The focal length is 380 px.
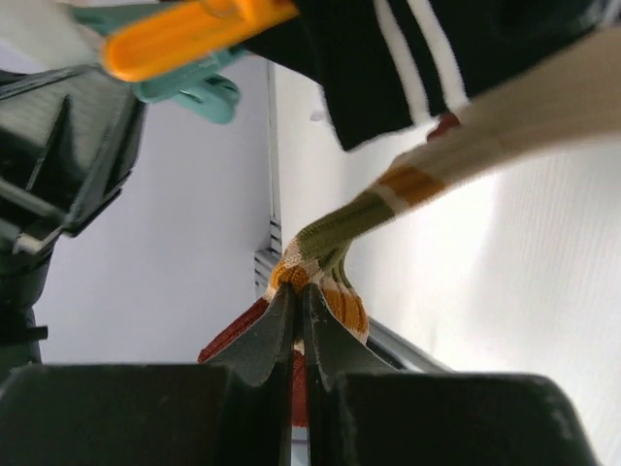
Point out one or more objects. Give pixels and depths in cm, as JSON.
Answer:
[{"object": "striped sock", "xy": [330, 232], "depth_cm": 14.3}]

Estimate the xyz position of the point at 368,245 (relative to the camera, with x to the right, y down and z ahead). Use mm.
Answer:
(78, 12, 515)

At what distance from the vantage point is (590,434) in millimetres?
331

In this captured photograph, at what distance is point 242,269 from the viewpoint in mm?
817

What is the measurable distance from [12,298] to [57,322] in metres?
0.466

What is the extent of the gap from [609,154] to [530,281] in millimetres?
124

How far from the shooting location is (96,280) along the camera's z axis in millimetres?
646

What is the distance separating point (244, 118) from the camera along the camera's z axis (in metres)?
0.702

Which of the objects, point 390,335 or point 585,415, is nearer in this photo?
point 585,415

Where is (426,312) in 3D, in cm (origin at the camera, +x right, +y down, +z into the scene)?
(14.0, 9.1, 45.7)

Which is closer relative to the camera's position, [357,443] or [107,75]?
[357,443]

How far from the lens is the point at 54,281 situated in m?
0.608

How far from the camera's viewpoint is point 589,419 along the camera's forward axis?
1.080 ft

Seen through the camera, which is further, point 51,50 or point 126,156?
point 126,156

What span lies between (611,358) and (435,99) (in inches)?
13.15

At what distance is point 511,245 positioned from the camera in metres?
0.350

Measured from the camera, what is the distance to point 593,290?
30.3 cm

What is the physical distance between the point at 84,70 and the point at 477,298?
0.382 m
